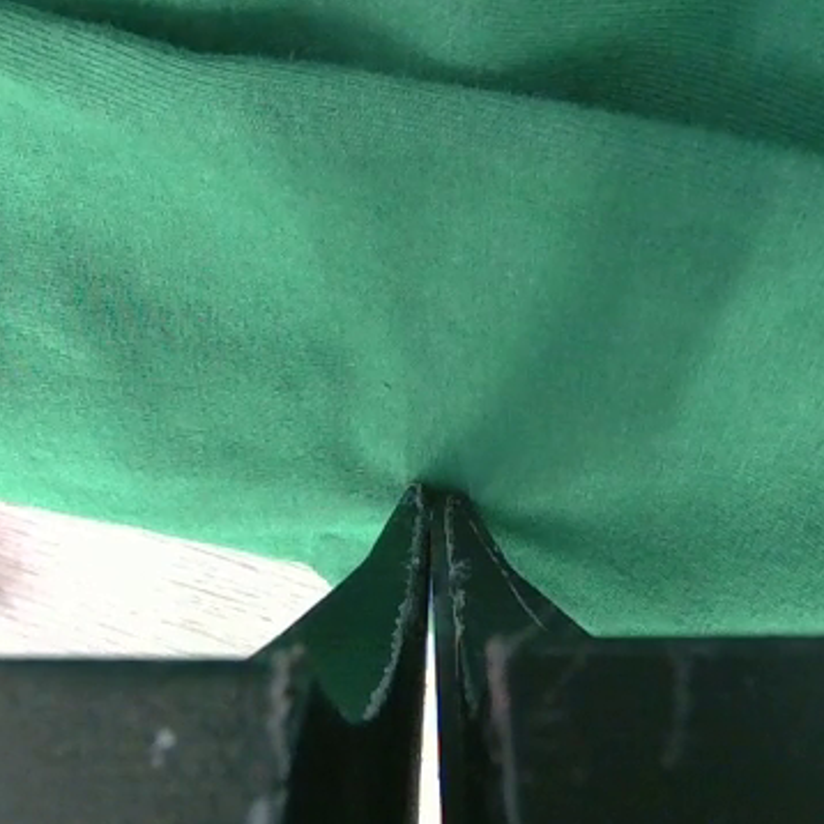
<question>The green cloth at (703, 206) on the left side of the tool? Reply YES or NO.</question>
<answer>NO.</answer>
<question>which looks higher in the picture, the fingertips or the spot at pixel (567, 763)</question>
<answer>The fingertips.</answer>
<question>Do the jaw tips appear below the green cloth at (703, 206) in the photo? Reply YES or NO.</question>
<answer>YES.</answer>
